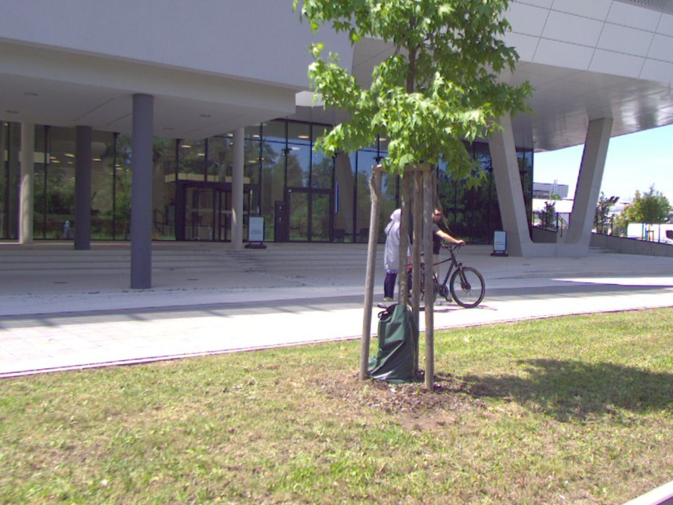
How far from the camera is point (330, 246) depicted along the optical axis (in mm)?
29194

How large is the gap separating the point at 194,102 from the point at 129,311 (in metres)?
6.91

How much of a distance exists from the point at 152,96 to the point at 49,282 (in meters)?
4.90

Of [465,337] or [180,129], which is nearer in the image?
[465,337]

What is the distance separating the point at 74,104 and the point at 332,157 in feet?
41.1

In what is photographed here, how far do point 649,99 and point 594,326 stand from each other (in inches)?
968

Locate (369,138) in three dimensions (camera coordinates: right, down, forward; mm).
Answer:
(262, -875, 5309)

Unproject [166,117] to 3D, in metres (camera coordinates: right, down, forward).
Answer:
(-4.52, -3.48, 17.86)

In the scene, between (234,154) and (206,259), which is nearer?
(206,259)

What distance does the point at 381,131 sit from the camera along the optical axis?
19.0ft

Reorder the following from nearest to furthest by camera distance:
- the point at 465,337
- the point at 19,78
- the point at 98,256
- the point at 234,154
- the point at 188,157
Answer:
the point at 465,337 < the point at 19,78 < the point at 98,256 < the point at 234,154 < the point at 188,157

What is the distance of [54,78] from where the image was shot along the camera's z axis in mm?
13734

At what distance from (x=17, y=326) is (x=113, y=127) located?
1235 cm

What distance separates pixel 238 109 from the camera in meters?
16.5

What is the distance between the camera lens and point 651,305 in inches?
519

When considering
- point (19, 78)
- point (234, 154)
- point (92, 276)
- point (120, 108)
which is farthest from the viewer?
point (234, 154)

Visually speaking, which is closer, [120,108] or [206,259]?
[120,108]

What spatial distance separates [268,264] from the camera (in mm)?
21715

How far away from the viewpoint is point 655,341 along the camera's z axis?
8408 mm

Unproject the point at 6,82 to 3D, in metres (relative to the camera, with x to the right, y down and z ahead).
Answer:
(-6.86, -3.42, 14.00)

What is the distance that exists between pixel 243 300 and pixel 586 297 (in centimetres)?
745

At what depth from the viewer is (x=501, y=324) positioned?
1007 centimetres

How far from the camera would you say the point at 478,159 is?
571 cm
